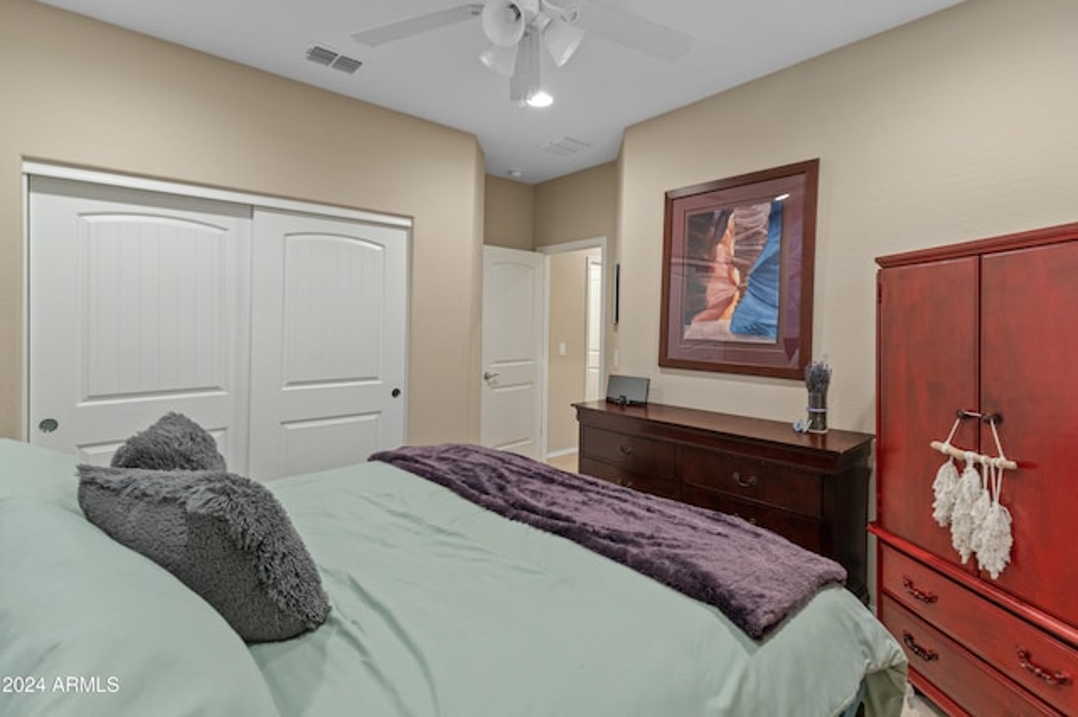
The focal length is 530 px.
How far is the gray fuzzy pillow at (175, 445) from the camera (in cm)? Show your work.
Opposite edges: (110, 462), (227, 465)
Physical size: about 30.3 cm
Size in pixels = sqrt((227 - 110)^2 + (465 - 462)^2) = 117 px
Distance from the camera = focal length * physical size / size in pixels = 530 * 30.3 / 117 = 137.3 cm
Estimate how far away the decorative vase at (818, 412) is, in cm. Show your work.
Opposite edges: (817, 390), (817, 433)
Physical size: about 20.1 cm
Size in pixels = 433 - 390 = 43 px
Distance from the camera = focal length * physical size / size in pixels = 530 * 20.1 / 43 = 247.7 cm
